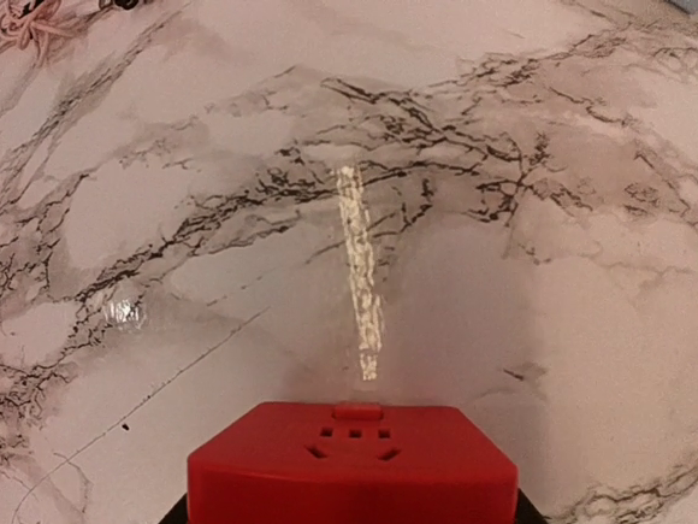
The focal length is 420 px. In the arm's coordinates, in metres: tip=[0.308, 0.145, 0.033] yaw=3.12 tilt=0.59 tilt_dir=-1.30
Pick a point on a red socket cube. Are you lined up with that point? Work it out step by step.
Red socket cube: at (350, 482)
Spot straight below the gripper: (333, 496)
Offset right in the image ≈ 0.010 m
Offset up in the image ≈ 0.017 m
Image right, in the arm's axes = (cos(yaw), sin(yaw)) = (cos(3.12), sin(3.12)) = (-1.000, 0.022)
Image up, in the arm's axes = (-sin(yaw), cos(yaw)) = (-0.022, -1.000)
Move = offset right × image right + offset up × image up = 0.010 × (-1.000, 0.022) + 0.017 × (-0.022, -1.000) = (-0.010, -0.017) m
Goal = tip + move = (0.308, 0.145) + (-0.010, -0.017) = (0.298, 0.128) m
Length of the move = √((-0.010)² + (-0.017)²) = 0.01972 m
Lined up (within 0.02 m)? 0.01972 < 0.02, so yes
